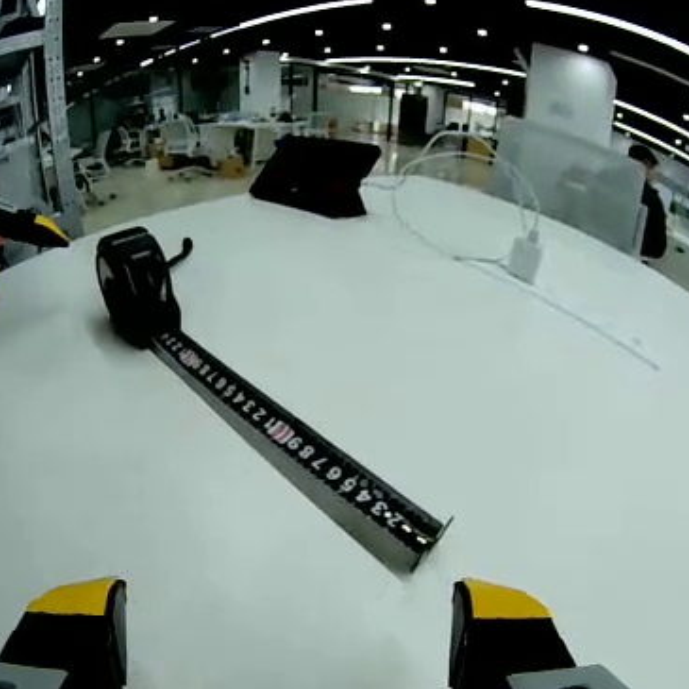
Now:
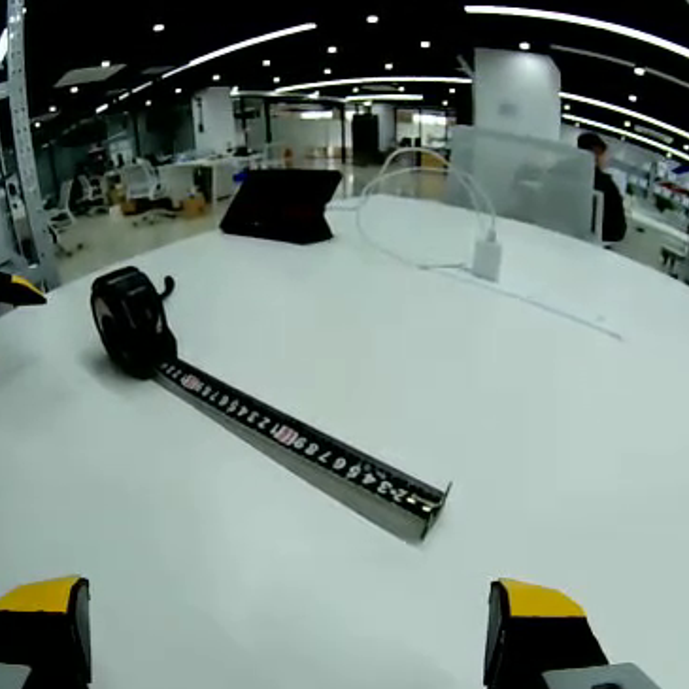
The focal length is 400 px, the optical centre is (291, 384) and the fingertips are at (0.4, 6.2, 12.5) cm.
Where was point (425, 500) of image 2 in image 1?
[421, 531]
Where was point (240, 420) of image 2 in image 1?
[235, 407]
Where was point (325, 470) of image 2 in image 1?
[317, 480]
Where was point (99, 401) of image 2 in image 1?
[94, 366]
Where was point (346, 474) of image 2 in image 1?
[339, 487]
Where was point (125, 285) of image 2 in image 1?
[130, 248]
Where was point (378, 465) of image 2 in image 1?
[376, 481]
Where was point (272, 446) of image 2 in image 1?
[265, 442]
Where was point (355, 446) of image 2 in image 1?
[353, 456]
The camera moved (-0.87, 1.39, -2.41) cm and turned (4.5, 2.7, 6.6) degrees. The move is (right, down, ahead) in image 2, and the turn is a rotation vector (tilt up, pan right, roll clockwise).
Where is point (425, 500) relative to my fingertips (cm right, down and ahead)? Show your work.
Match in image 1: (421, 531)
Lens distortion: noticeable, but triangulation still works here
Without the rotation = (421, 531) rotated by (-4.5, -2.7, -6.6) degrees = (422, 550)
Disparity in y = 550 - 500 = 50 px
Pixels from centre = 550 - 384 = 166 px
Depth = (focal length * move down - pixels from centre * move ahead) / disparity = (400 * 1.39 - 166 * (-2.41)) / 50 = (556 - (-400.06)) / 50 = 956.06 / 50 = 19.1 cm
Right of the camera ~ 6.9 cm
Down from the camera ~ 6.0 cm
From the fingertips = (right, down, depth) - fingertips = (6.9, 6.0, 19.1) - (0.4, 6.2, 12.5) = (6.5, -0.2, 6.6) cm
If I closed now, would that point be between the fingertips? no
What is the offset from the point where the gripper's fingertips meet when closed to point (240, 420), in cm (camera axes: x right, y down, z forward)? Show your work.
Match in image 1: (235, 407)
Lens distortion: small
Without the rotation = (235, 407) rotated by (-4.5, -2.7, -6.6) degrees = (220, 446)
Disparity in y = 446 - 420 = 26 px
Pixels from centre = 446 - 384 = 62 px
Depth = (focal length * move down - pixels from centre * move ahead) / disparity = (400 * 1.39 - 62 * (-2.41)) / 26 = (556 - (-149.42)) / 26 = 705.42 / 26 = 27.1 cm
Right of the camera = (x - centre x) * depth / focal length = (240 - 291) * 27.1 / 400 = -3.5 cm
Down from the camera = (y - centre y) * depth / focal length = (420 - 384) * 27.1 / 400 = 2.4 cm
From the fingertips = (right, down, depth) - fingertips = (-3.5, 2.4, 27.1) - (0.4, 6.2, 12.5) = (-3.9, -3.8, 14.6) cm
If I closed now, would that point be between the fingertips? no
